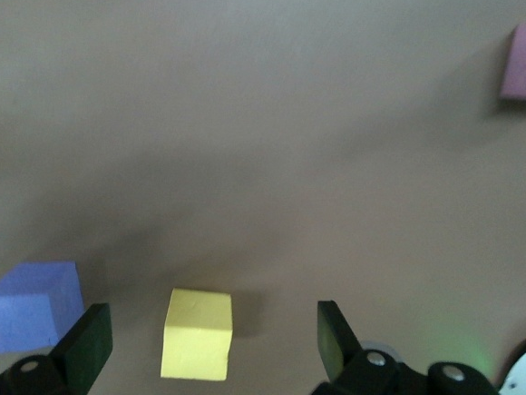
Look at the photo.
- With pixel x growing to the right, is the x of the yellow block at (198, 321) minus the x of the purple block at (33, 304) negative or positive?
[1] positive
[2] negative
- 1
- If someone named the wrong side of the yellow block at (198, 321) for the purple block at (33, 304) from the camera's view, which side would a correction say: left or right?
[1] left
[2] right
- 1
